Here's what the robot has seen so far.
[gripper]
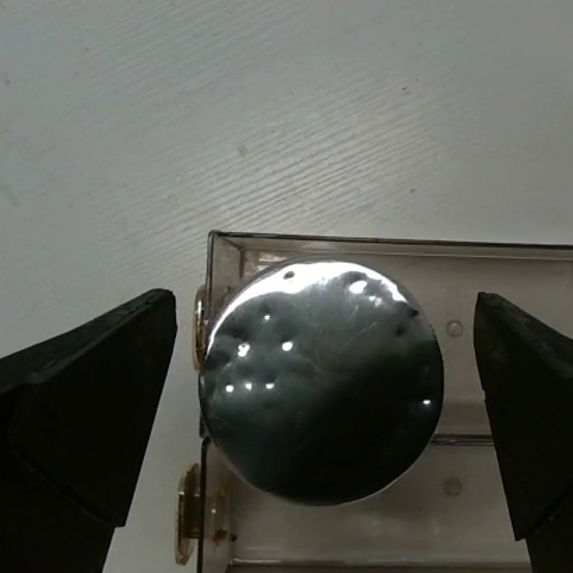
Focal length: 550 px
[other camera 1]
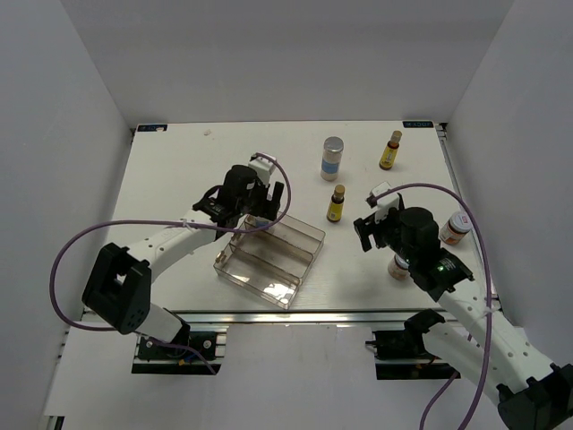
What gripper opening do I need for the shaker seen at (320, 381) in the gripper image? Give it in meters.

About 0.055 m across.

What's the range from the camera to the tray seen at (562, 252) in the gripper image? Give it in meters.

Close to 0.283 m.

